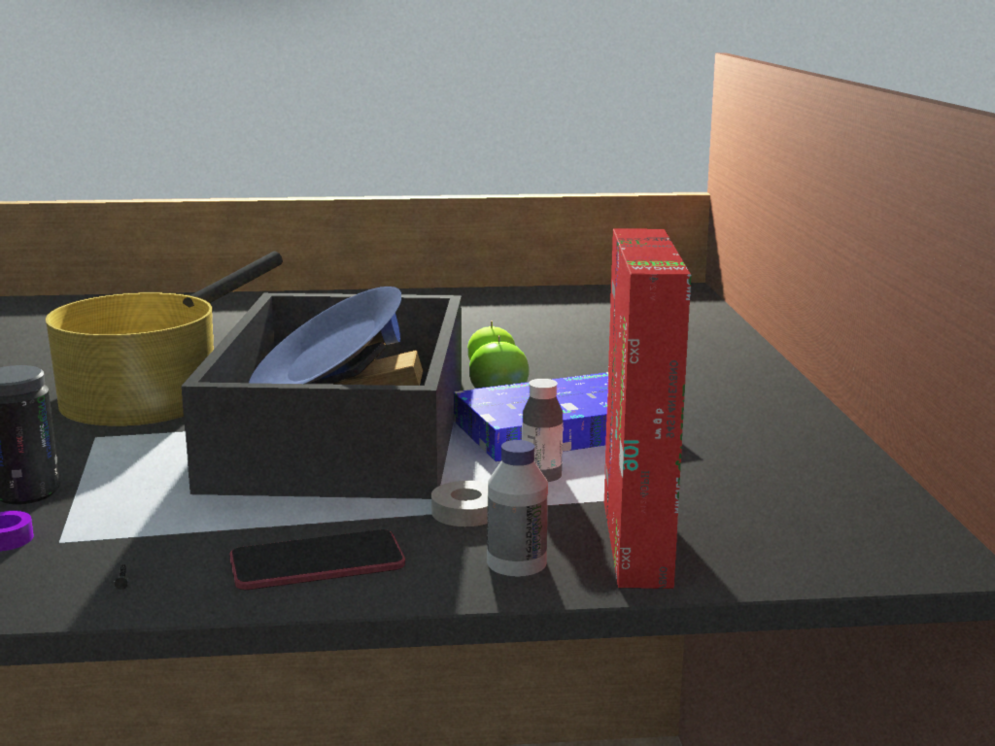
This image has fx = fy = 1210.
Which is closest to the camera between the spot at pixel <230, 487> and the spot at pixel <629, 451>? the spot at pixel <629, 451>
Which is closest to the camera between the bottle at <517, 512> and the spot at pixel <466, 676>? the bottle at <517, 512>
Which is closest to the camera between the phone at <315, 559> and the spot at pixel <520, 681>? the phone at <315, 559>
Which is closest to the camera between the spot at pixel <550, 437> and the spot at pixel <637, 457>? the spot at pixel <637, 457>
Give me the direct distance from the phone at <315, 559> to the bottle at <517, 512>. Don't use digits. nineteen centimetres
